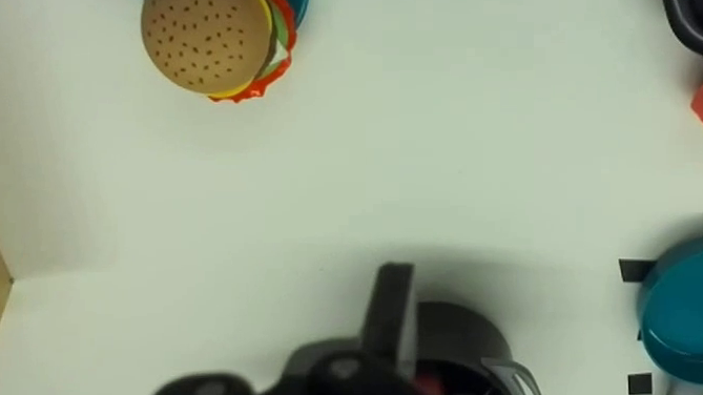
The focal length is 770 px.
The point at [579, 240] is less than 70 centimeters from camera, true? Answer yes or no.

yes

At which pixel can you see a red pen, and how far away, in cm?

no red pen visible

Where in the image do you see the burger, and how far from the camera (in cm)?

[209, 32], 42.3 centimeters

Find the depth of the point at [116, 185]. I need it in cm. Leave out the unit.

53.8

